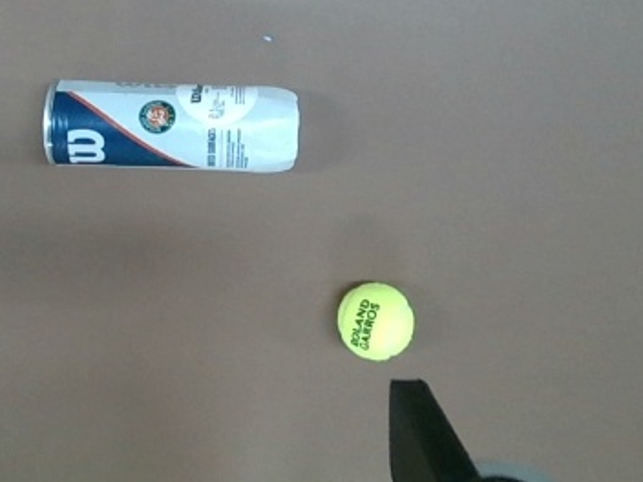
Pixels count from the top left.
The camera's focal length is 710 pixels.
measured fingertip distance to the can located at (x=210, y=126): 42.6 cm.
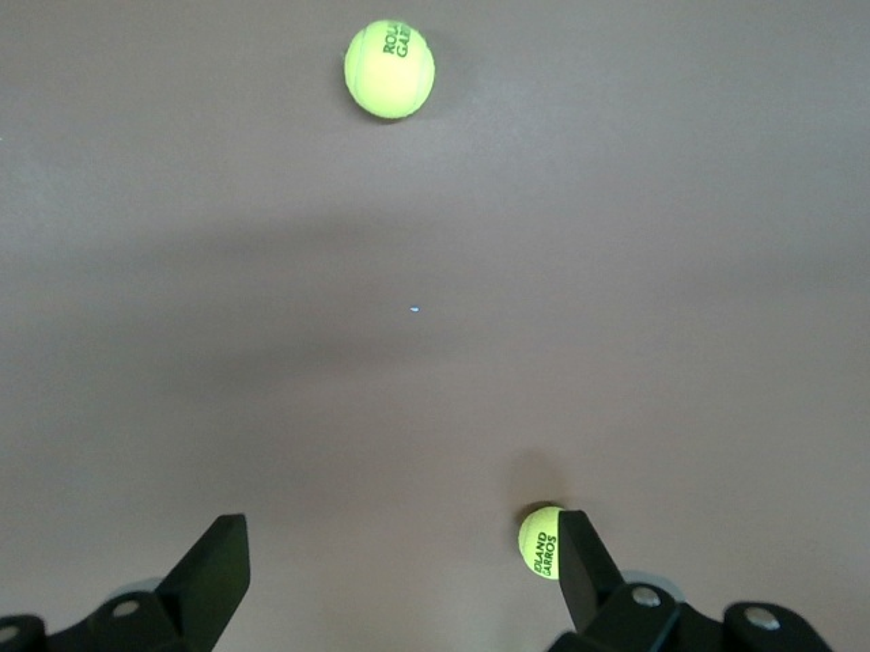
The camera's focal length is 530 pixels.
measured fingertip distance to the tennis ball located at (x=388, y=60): 32.8 cm.
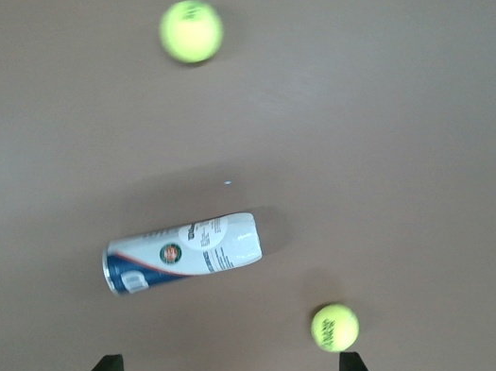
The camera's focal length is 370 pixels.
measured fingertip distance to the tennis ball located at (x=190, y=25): 40.3 cm.
